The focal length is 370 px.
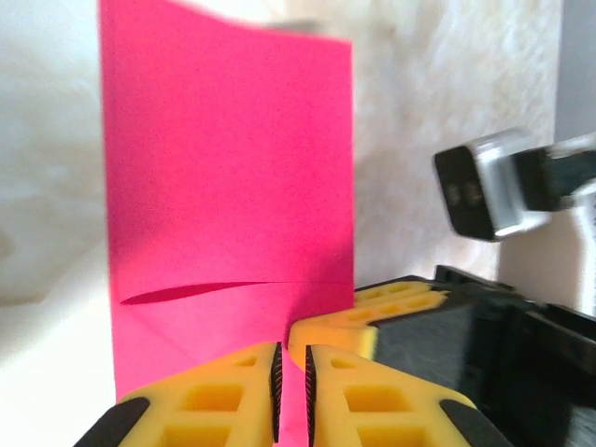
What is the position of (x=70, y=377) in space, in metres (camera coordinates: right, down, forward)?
(-0.068, 0.046, 0.107)

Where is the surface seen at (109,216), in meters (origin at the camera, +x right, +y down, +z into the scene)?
(-0.058, -0.002, 0.111)

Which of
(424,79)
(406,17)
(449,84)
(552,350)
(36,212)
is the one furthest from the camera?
(449,84)

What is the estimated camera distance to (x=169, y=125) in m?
0.122

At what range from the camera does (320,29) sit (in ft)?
0.549

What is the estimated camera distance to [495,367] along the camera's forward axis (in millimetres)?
136

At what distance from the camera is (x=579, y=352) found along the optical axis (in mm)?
114

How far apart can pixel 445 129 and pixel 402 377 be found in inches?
9.03

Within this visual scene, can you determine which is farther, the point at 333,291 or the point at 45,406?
the point at 333,291

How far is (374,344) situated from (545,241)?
0.082m

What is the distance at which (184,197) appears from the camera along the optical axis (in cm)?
12.8

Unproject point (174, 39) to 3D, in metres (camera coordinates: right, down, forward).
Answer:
(-0.041, -0.061, 0.121)

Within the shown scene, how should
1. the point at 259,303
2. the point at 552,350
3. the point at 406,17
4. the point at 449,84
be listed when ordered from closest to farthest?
the point at 552,350, the point at 259,303, the point at 406,17, the point at 449,84

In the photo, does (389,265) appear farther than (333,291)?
Yes

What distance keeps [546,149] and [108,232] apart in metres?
0.151

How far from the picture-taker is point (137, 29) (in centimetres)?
11.2

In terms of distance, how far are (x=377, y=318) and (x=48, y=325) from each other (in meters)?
0.107

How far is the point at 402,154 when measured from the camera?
224mm

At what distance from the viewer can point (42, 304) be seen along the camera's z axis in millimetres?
101

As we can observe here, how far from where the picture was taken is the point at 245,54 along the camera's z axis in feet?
0.459

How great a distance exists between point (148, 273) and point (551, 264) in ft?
0.495

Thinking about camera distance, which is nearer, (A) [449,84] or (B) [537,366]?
(B) [537,366]
